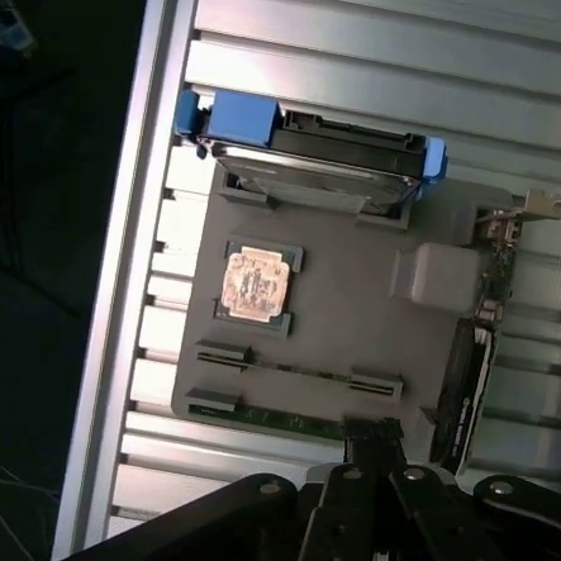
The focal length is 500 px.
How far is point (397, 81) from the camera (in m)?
0.37
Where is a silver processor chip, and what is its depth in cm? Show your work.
Location: (257, 275)
Edges: (249, 320), (261, 250)
Span in the image = √((261 - 249)² + (320 - 250)²) = 71 px
True span ≈ 4.9 cm
Distance = focal length × true span / span in the image = 500 × 4.9 / 71 = 34.5 cm
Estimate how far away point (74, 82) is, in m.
1.14
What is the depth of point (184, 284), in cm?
36.6
